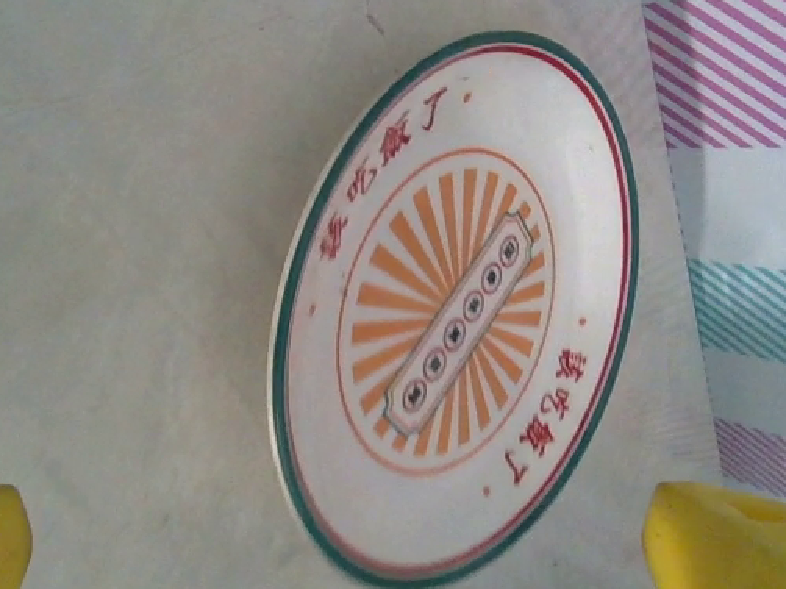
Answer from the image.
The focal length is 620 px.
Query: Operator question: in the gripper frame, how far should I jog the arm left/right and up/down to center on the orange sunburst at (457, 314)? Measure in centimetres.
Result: right: 4.9 centimetres, then down: 4.3 centimetres
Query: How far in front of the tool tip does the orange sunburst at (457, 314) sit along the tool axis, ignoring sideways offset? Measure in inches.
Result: 5.6 inches
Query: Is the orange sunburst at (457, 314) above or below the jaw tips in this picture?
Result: above
